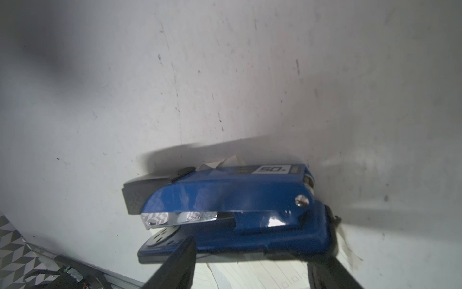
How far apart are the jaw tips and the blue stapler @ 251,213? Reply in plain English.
That's about 24 mm.
